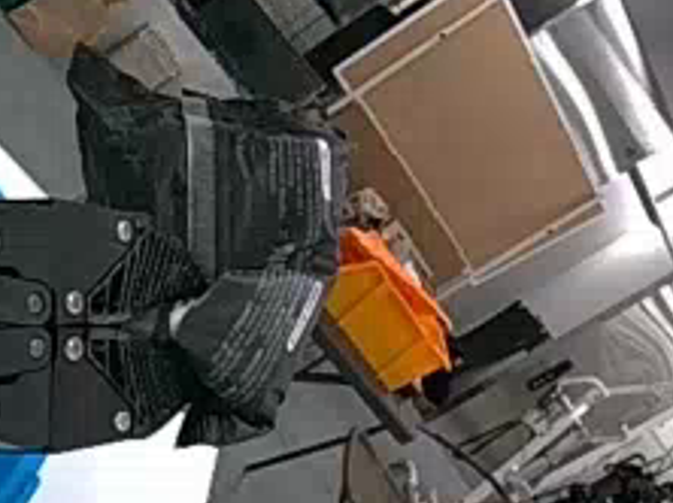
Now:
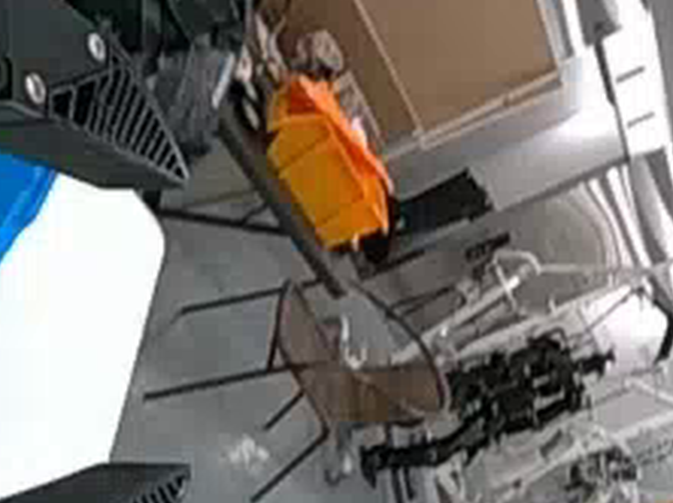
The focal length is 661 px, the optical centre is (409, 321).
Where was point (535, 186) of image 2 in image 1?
[589, 310]
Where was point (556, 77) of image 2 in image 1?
[596, 203]
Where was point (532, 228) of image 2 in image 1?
[591, 352]
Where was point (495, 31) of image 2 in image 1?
[531, 169]
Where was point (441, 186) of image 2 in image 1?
[495, 319]
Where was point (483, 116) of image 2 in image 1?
[529, 248]
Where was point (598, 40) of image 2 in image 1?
[632, 165]
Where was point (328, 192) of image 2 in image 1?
[387, 336]
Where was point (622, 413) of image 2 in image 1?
out of view
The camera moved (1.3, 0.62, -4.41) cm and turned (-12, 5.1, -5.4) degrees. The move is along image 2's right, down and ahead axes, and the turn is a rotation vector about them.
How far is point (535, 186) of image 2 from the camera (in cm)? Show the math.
Match in image 1: (589, 310)
Lens distortion: small
Corrected for the turn = (589, 310) rotated by (12, -5.1, 5.4) degrees = (537, 185)
Disparity in x = 537 − 535 = 2 px, too small to triangulate
Depth by eye ≈ 532.9 cm
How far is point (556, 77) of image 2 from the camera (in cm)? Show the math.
Match in image 1: (596, 203)
Lens distortion: small
Corrected for the turn = (596, 203) rotated by (12, -5.1, 5.4) degrees = (560, 74)
Disparity in x = 560 − 556 = 4 px, too small to triangulate
Depth by eye ≈ 384.0 cm
